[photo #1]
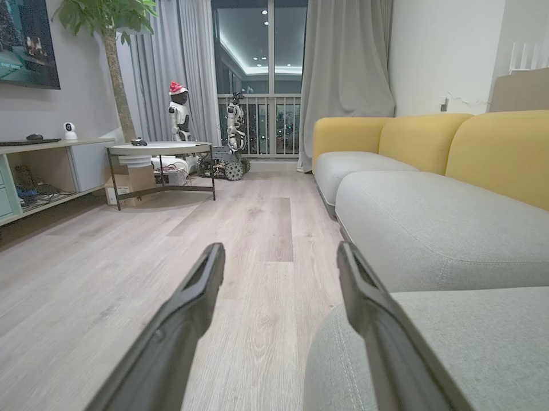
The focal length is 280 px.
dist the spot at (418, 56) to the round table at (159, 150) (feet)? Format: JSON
{"answer_ft": 8.2}
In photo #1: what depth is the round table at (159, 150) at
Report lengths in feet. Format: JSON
{"answer_ft": 6.8}
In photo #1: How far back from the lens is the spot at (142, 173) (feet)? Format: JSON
{"answer_ft": 7.5}
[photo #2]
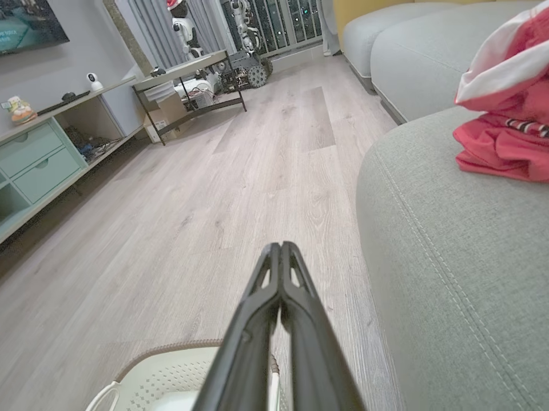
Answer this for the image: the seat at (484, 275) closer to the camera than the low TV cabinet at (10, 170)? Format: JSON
{"answer": true}
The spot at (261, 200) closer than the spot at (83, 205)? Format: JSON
{"answer": true}
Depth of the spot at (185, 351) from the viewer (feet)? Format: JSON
{"answer_ft": 1.6}
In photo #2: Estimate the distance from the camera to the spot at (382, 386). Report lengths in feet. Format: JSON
{"answer_ft": 1.6}
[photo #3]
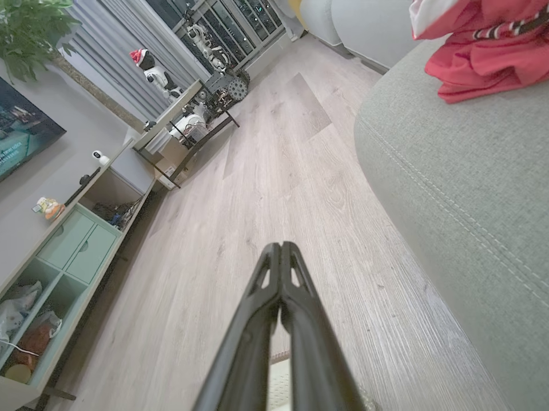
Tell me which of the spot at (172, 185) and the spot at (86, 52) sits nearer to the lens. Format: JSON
{"answer": "spot at (172, 185)"}
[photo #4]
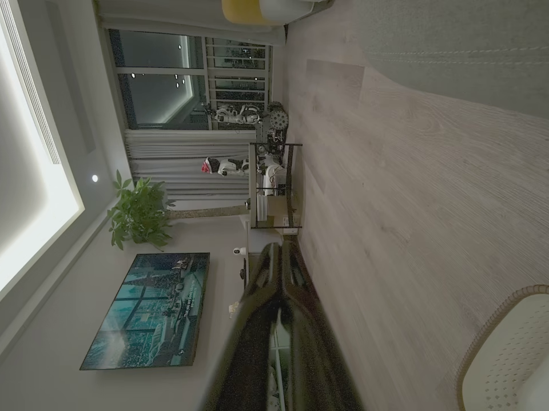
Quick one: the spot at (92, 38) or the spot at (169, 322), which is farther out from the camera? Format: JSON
{"answer": "spot at (92, 38)"}
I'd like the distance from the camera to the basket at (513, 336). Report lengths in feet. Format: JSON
{"answer_ft": 1.3}
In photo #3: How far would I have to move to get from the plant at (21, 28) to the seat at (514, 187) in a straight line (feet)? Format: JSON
{"answer_ft": 11.2}
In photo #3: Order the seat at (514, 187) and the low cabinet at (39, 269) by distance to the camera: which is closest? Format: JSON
{"answer": "seat"}
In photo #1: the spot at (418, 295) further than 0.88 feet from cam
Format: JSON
{"answer": true}
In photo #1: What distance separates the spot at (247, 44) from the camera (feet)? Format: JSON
{"answer_ft": 12.3}
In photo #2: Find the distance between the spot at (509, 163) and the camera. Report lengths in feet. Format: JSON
{"answer_ft": 0.9}
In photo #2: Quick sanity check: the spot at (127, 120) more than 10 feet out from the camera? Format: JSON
{"answer": false}
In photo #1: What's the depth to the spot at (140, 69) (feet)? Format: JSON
{"answer_ft": 10.6}
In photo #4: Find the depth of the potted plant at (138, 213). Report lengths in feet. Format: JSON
{"answer_ft": 10.6}
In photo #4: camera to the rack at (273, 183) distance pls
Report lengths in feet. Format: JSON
{"answer_ft": 10.3}
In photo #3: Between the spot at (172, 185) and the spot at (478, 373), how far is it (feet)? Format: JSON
{"answer_ft": 7.9}
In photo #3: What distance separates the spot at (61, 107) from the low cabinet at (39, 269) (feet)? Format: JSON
{"answer_ft": 5.6}
